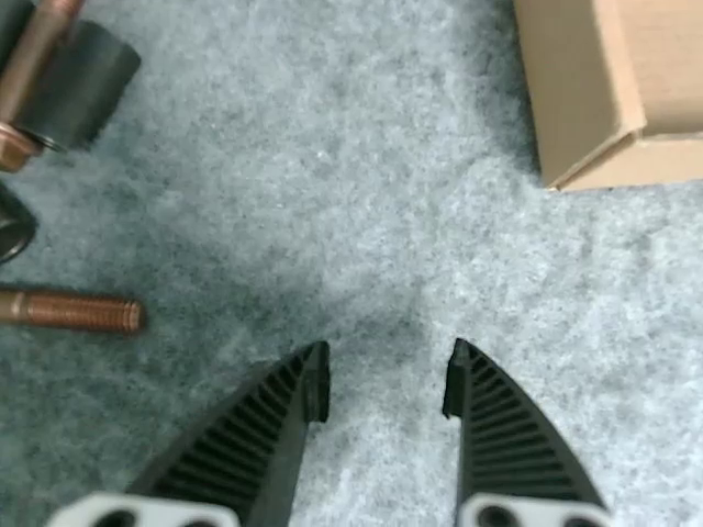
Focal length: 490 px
How far back from the lens is pixel <344, 259>?
A: 5 inches B: 12 inches
Answer: A: 5 inches
What is the distance between the camera and the sleeve at <82, 82>?
A: 10 inches B: 5 inches
Answer: B: 5 inches
is pixel <558, 450> nearer to camera compared to pixel <390, 493>
A: Yes B: No
Answer: A: Yes
